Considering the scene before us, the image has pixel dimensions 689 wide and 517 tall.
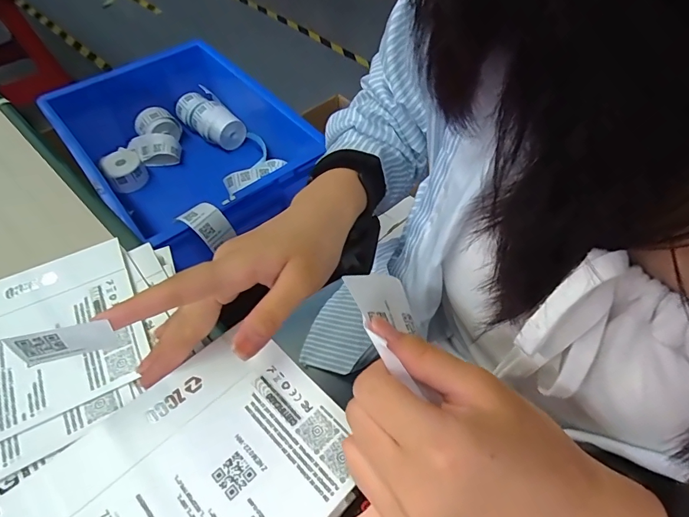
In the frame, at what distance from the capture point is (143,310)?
0.196 meters

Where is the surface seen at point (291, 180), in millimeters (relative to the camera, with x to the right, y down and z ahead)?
(-77, -113, 588)

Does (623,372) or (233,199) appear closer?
(623,372)

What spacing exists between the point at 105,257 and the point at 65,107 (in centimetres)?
57.9

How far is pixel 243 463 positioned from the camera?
7.84 inches

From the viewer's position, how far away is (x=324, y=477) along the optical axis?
0.646 feet

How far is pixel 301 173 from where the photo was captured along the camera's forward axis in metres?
0.592

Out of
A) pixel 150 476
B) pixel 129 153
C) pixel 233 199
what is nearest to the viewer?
pixel 150 476

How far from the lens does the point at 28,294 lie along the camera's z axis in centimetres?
26.9

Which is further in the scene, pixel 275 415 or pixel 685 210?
pixel 275 415

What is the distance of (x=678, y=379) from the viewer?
0.160 m

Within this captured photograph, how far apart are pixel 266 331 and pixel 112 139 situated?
73.0 centimetres

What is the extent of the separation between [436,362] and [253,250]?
113 mm

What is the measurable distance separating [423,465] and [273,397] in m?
0.104

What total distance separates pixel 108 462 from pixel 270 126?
642mm

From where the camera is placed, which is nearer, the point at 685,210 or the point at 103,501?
the point at 685,210

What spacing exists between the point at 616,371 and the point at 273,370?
0.553ft

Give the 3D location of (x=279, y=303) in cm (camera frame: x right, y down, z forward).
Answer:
(-3.4, 2.4, 21.7)

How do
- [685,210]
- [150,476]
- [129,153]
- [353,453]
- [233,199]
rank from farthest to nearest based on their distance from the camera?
1. [129,153]
2. [233,199]
3. [150,476]
4. [353,453]
5. [685,210]

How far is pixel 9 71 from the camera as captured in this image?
1.790m

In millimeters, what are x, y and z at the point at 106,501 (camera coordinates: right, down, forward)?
(-108, 110, 186)

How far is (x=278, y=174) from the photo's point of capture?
567 millimetres

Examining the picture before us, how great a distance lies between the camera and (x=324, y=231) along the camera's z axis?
0.810 ft
